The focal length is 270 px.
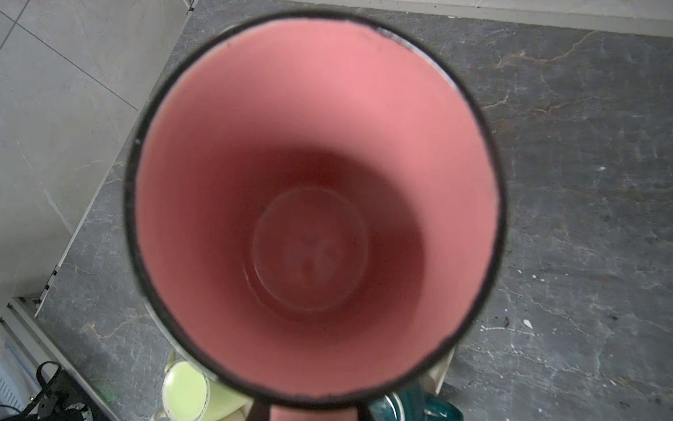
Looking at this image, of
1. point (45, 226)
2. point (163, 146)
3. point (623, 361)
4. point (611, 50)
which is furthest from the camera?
point (45, 226)

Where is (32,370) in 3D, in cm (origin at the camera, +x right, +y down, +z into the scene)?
(-53.7, 26.5, 41.8)

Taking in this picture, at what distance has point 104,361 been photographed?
0.397 meters

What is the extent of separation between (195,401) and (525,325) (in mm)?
335

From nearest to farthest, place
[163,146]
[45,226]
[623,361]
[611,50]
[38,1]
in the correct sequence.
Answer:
[163,146]
[623,361]
[611,50]
[38,1]
[45,226]

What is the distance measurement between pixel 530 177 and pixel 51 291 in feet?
2.613

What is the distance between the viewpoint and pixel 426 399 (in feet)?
0.247

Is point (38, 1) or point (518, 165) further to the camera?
point (38, 1)

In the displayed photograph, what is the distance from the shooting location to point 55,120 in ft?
1.539

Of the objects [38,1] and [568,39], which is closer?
[568,39]

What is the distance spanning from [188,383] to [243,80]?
288 millimetres

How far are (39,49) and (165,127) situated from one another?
2.102ft

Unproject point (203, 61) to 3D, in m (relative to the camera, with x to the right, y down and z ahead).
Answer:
(-0.032, -0.033, 0.064)

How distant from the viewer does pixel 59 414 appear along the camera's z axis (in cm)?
34.6

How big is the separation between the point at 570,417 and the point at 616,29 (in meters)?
0.412

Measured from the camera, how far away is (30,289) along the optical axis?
0.502 m

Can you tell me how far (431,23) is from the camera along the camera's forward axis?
42.0 cm

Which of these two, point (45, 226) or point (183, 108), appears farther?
point (45, 226)

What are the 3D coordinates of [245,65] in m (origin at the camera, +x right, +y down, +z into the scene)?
(-0.024, -0.035, 0.069)

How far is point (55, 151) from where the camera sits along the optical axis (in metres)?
0.482

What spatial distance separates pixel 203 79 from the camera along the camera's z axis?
65 millimetres

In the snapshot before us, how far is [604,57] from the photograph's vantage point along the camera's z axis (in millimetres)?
355

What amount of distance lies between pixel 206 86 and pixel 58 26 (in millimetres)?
651
